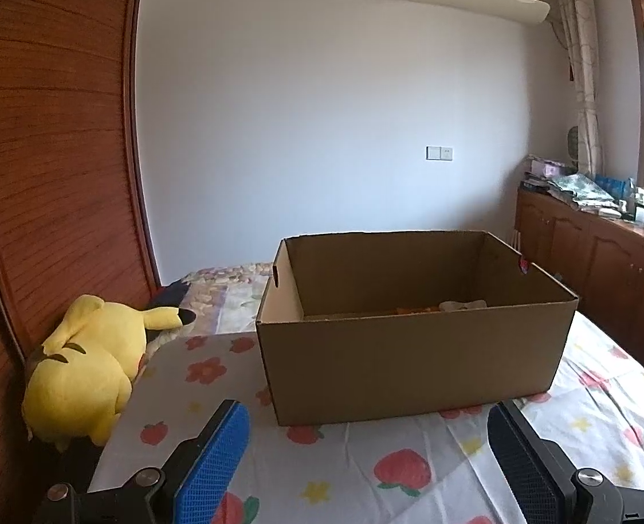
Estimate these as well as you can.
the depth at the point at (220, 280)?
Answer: Around 1.22 m.
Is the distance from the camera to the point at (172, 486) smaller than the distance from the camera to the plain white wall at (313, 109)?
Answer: Yes.
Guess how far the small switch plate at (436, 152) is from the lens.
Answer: Around 1.88 m.
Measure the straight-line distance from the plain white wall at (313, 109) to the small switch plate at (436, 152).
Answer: Around 0.72 m.
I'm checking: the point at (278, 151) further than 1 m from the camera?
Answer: Yes.
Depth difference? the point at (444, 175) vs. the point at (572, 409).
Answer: Around 1.65 m.
